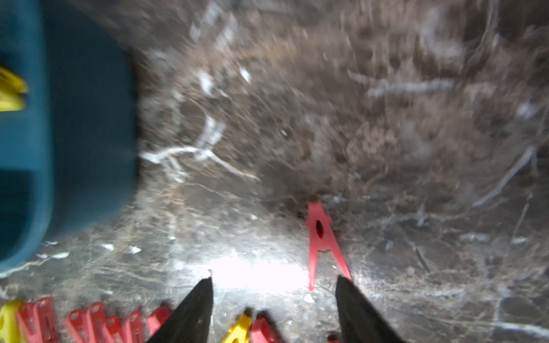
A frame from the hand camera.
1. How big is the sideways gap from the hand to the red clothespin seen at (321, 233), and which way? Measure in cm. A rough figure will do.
Right by 3 centimetres.
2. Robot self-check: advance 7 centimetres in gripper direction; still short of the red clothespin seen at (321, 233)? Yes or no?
No.
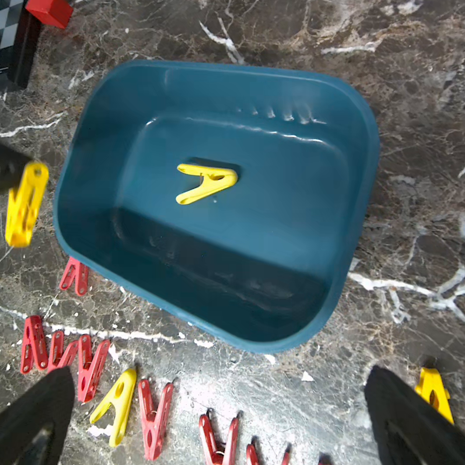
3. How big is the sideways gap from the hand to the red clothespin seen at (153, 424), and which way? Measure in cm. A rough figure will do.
Left by 5 centimetres.
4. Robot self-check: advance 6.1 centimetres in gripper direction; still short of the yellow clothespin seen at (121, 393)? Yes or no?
Yes.
